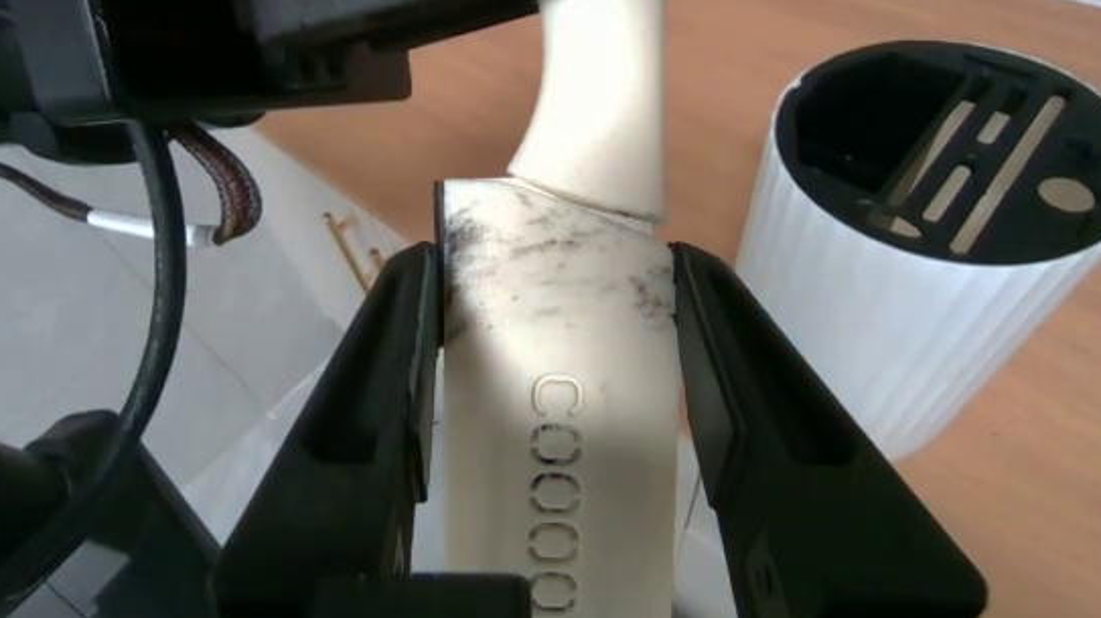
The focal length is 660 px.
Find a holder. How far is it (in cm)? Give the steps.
Location: (933, 323)
Endpoints: (791, 84), (1043, 321)
Size in the image = sqrt((1043 - 791)**2 + (321 - 84)**2) = 346 px
Actual size ~ 15.9 cm
Distance from the camera = focal length * actual size / size in the image = 660 * 15.9 / 346 = 30.3 cm
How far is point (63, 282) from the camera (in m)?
0.952
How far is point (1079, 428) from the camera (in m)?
0.406
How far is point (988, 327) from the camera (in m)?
0.291
